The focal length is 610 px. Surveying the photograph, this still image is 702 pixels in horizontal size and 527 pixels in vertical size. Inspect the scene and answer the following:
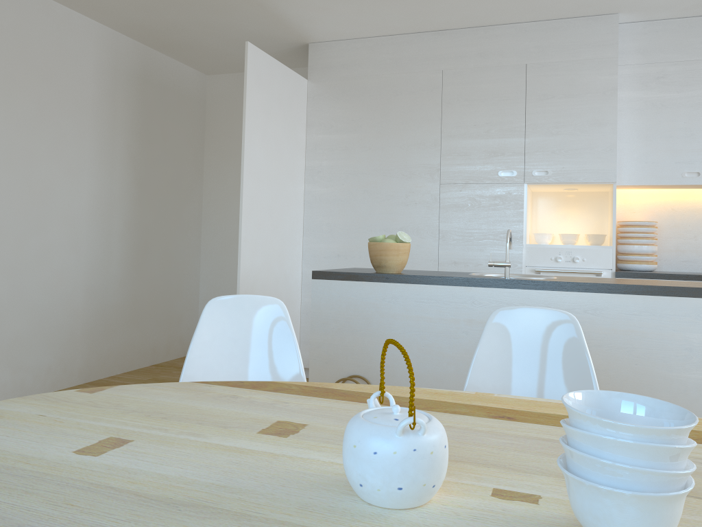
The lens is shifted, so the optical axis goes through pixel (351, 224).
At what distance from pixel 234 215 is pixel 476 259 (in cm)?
248

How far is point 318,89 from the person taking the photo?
4.87 meters

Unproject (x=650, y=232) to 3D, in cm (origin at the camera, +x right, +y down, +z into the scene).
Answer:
(213, 5, 432)

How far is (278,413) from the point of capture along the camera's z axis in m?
1.23

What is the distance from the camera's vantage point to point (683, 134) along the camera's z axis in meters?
4.14

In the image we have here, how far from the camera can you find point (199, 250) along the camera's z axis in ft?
19.2

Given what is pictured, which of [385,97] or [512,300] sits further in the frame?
[385,97]

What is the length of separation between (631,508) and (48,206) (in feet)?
14.0

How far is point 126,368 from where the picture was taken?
4921 mm

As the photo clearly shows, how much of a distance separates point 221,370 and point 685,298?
1.75 metres

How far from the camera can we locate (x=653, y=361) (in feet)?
7.72

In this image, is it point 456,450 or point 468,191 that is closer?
point 456,450

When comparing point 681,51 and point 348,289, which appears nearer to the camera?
point 348,289

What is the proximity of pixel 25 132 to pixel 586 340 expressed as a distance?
361 centimetres

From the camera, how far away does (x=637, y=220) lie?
15.0 ft

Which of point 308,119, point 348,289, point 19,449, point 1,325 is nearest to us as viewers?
point 19,449

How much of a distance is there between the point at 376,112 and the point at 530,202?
1383mm

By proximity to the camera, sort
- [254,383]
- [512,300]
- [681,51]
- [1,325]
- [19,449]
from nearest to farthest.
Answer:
[19,449]
[254,383]
[512,300]
[1,325]
[681,51]

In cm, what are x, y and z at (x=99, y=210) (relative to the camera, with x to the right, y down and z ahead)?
(-191, -11, 462)

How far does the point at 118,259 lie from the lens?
4.81 metres

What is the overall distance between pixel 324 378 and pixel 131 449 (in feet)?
6.14

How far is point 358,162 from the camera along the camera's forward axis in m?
4.72

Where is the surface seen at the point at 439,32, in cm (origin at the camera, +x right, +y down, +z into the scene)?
(66, -144, 454)
